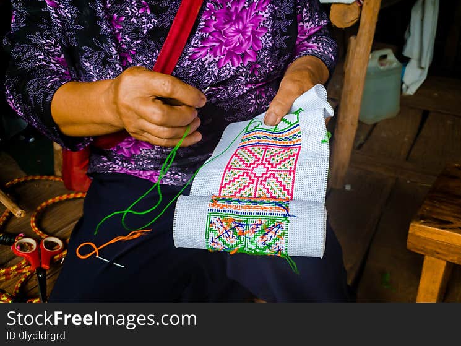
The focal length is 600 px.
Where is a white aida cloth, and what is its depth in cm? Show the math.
Location: (302, 187)
Edges: (173, 236), (328, 147)
Apparent size = sqrt((328 - 173)^2 + (236 - 147)^2) = 179 px
Real size ≈ 21.7 cm
Distance = focal length * real size / apparent size = 600 * 21.7 / 179 = 72.7 cm
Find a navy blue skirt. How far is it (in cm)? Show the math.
Location: (178, 265)
Edges: (69, 242), (346, 287)
Apparent size = sqrt((346 - 69)^2 + (287 - 242)^2) = 281 px
Real size ≈ 37.0 cm
Distance = focal length * real size / apparent size = 600 * 37.0 / 281 = 79.0 cm
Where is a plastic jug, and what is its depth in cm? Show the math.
Location: (381, 87)
Edges: (375, 122), (388, 48)
Apparent size = sqrt((388 - 375)^2 + (122 - 48)^2) = 75 px
Real size ≈ 21.5 cm
Distance = focal length * real size / apparent size = 600 * 21.5 / 75 = 172.0 cm
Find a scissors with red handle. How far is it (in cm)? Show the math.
Location: (39, 257)
Edges: (34, 240), (46, 301)
Apparent size = sqrt((46 - 34)^2 + (301 - 240)^2) = 62 px
Real size ≈ 9.9 cm
Distance = focal length * real size / apparent size = 600 * 9.9 / 62 = 95.8 cm
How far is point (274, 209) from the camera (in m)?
0.71
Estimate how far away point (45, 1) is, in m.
0.76
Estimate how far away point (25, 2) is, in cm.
76.0
